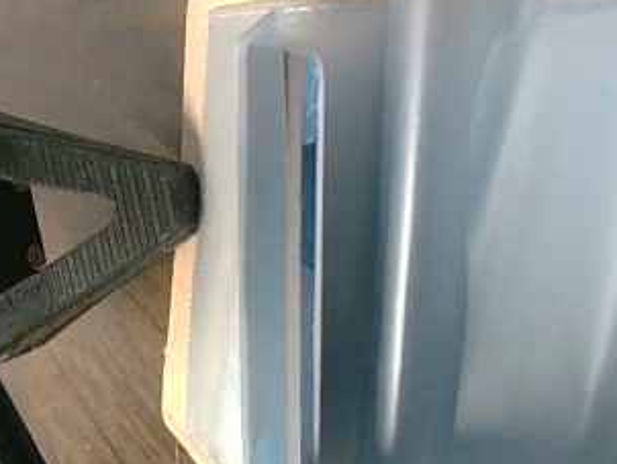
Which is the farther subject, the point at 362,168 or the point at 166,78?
the point at 166,78

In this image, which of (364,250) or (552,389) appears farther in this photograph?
(364,250)

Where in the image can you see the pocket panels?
(350, 366)

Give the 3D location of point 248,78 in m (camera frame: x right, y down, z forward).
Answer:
(-0.011, -0.028, 0.144)

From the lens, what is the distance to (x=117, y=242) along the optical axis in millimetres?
170

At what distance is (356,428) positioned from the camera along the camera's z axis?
11.5 centimetres

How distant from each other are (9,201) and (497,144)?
5.63 inches

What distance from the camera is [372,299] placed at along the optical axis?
116mm

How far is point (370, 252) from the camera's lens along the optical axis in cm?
11.6

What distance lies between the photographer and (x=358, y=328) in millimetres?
116

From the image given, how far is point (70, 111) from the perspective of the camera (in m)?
0.266

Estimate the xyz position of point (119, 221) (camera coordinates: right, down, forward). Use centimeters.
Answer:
(-4.0, -0.2, 17.0)

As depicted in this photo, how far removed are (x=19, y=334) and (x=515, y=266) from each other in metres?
0.120

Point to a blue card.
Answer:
(311,223)

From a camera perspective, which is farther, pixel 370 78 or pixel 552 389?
pixel 370 78

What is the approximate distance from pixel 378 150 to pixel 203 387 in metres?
0.086

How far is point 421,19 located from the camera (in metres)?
0.101

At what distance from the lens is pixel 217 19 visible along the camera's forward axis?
16.3 centimetres

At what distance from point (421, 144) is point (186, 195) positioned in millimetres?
78
